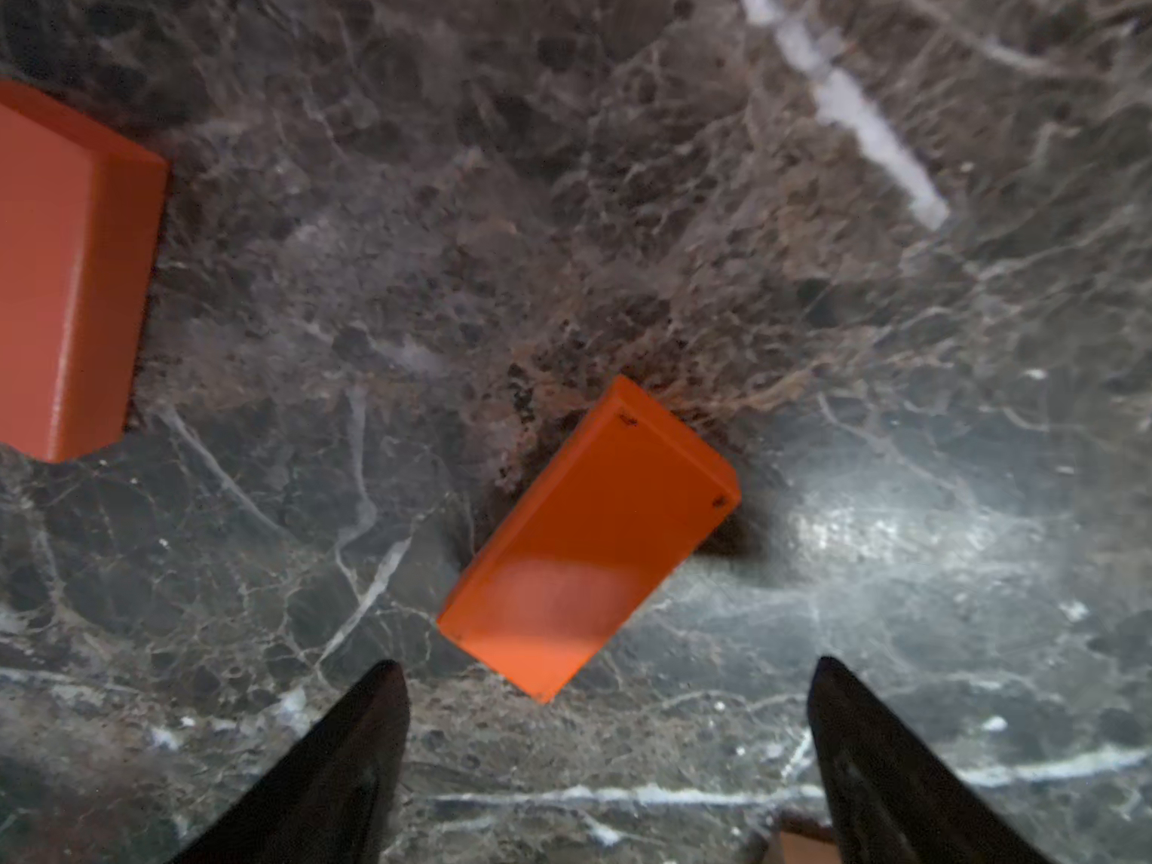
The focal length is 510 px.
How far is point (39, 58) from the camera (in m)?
0.093
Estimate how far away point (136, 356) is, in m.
0.108
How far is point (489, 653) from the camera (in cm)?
10.5
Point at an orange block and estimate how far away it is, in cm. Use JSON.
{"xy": [632, 494], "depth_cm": 9.2}
